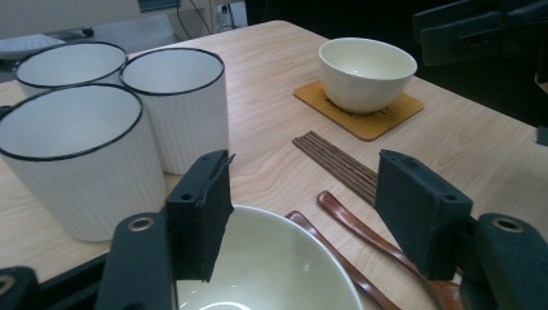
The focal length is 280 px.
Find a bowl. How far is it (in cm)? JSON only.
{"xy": [367, 69], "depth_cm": 40.3}
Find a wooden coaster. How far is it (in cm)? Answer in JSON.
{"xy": [366, 125], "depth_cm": 35.0}
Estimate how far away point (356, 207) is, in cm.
26.2
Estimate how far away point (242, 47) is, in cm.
51.3
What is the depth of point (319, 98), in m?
0.39
